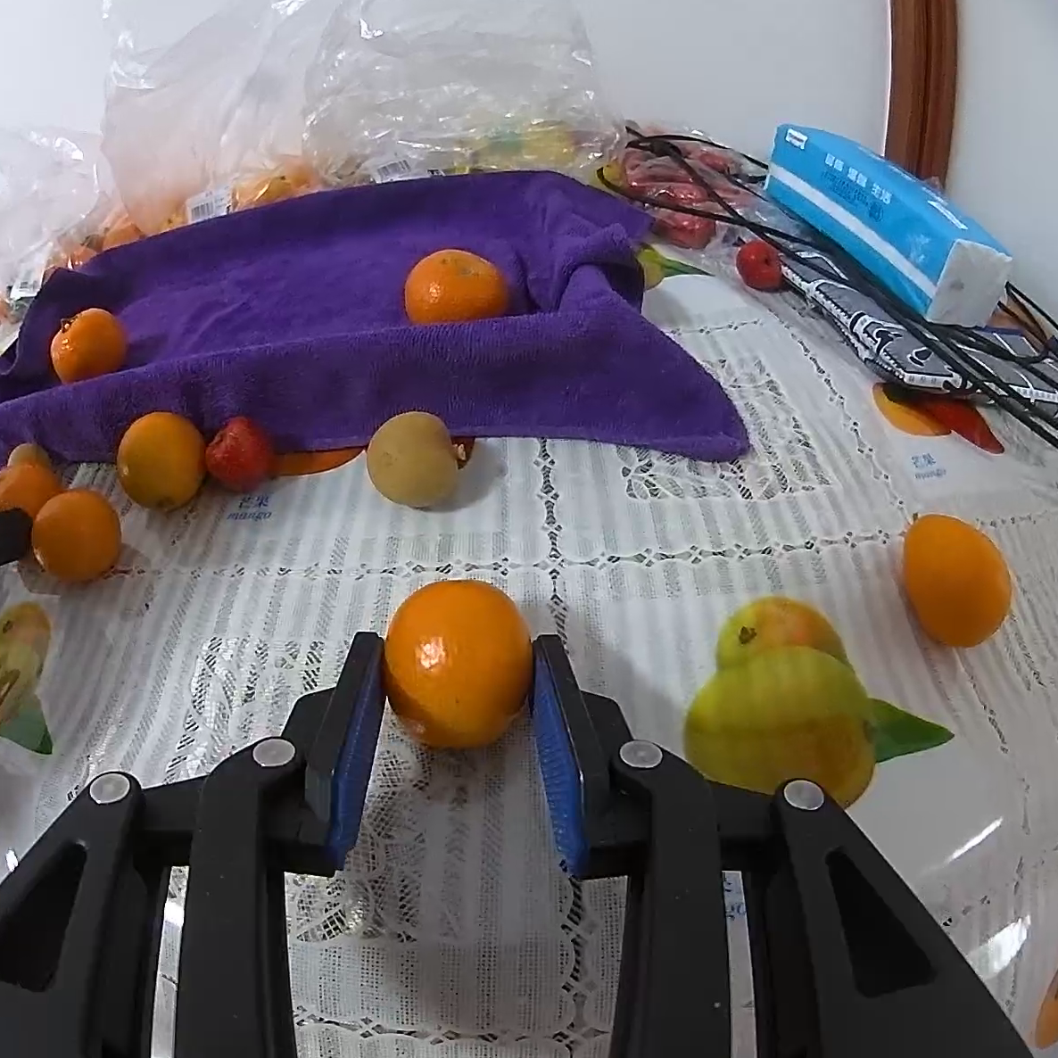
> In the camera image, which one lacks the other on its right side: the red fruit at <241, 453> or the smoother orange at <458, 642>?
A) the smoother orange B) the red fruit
A)
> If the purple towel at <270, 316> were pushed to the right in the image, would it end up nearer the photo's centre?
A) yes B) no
A)
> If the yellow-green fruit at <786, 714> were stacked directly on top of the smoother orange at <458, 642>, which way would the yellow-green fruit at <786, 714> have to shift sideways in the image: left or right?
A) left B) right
A)
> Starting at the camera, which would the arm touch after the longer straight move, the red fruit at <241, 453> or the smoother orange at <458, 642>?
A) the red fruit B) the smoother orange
A)
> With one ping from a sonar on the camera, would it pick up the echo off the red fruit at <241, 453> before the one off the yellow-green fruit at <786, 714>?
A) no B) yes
A)
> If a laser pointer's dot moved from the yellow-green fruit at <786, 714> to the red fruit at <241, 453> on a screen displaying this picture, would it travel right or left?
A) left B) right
A)
